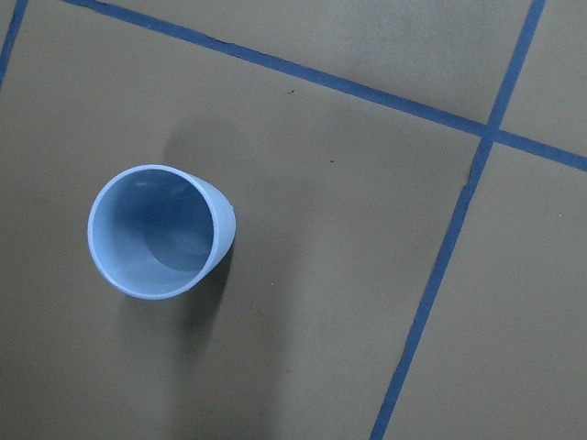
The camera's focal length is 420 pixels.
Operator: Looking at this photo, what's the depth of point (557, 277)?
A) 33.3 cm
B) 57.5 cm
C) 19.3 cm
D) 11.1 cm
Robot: A
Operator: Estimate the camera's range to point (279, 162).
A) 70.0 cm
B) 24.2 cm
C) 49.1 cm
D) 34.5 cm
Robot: D
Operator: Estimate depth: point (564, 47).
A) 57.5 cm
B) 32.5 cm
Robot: B
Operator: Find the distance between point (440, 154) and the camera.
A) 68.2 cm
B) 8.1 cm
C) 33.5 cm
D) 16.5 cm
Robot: C
